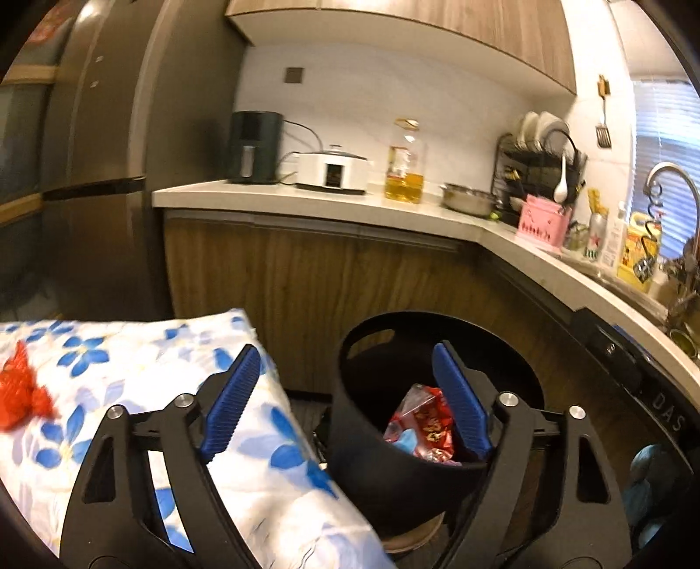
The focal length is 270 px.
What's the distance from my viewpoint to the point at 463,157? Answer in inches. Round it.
44 inches

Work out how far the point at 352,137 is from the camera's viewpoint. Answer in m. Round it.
1.09 meters

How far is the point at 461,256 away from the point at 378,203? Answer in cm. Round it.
29 centimeters

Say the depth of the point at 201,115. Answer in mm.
764 millimeters

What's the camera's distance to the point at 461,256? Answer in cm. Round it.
73 centimeters

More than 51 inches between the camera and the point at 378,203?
nope

